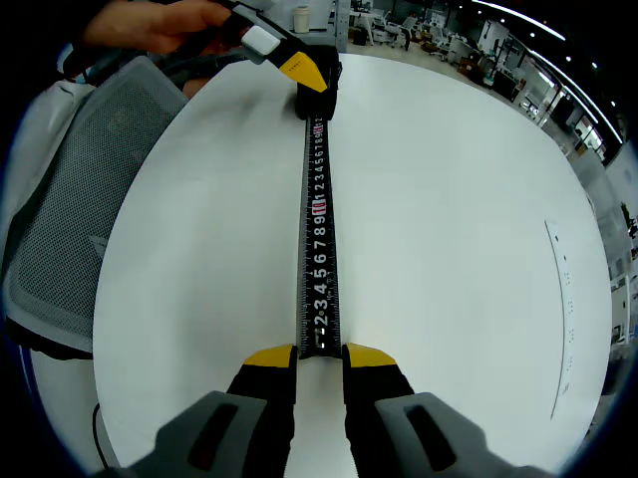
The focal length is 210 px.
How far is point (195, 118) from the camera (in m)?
0.23
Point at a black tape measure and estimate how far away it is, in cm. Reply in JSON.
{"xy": [320, 331], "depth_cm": 11.4}
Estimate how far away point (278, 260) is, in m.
0.15
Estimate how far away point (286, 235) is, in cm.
15.7
